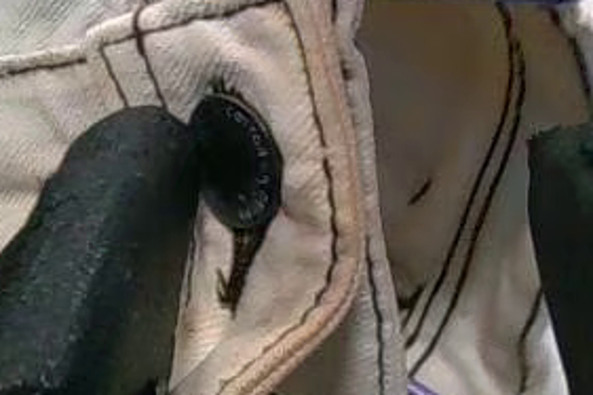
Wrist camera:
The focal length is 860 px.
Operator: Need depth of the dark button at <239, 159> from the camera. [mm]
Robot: 96 mm
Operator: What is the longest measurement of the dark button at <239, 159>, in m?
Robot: 0.015 m
